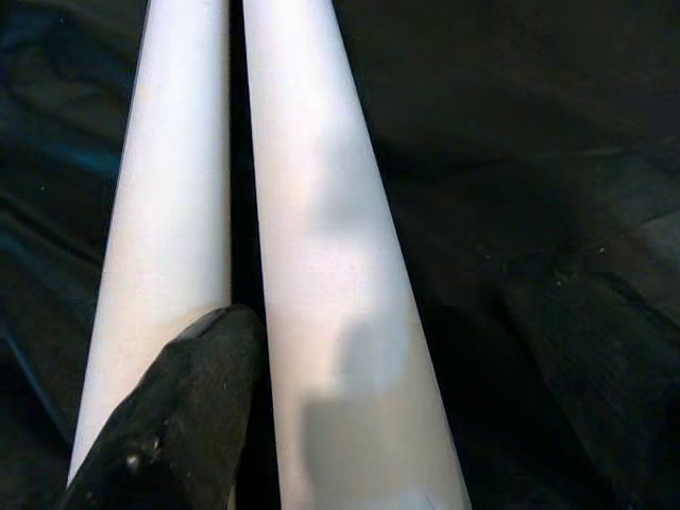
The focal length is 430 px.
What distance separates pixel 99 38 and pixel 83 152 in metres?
0.070

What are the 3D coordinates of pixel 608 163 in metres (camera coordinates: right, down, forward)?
(0.084, -0.028, 0.135)

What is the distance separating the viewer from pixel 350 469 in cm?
8.6

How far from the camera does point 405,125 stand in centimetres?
15.0

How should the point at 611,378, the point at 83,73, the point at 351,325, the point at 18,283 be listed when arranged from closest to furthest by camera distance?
the point at 611,378, the point at 351,325, the point at 18,283, the point at 83,73

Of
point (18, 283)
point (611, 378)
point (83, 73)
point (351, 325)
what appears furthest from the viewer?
point (83, 73)

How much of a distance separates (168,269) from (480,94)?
4.71 inches

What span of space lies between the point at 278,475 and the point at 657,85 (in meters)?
0.170

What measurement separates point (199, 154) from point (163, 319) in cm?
5.5

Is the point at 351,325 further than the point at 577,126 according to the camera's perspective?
No

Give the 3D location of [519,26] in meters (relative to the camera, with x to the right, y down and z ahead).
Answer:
(0.069, -0.087, 0.166)

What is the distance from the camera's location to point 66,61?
19.4 centimetres

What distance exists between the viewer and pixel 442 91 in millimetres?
155

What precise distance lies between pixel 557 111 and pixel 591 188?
3.2 cm

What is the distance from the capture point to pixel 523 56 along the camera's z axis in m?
0.158

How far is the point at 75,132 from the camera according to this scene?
0.168 m

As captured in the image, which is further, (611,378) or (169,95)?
(169,95)

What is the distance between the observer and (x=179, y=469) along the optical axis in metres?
0.060

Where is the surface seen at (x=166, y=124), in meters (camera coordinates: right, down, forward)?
(-0.055, -0.039, 0.133)

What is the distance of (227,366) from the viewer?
0.082 m

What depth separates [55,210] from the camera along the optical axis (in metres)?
0.150

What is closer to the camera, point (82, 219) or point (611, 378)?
point (611, 378)

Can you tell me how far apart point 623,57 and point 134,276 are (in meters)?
0.177
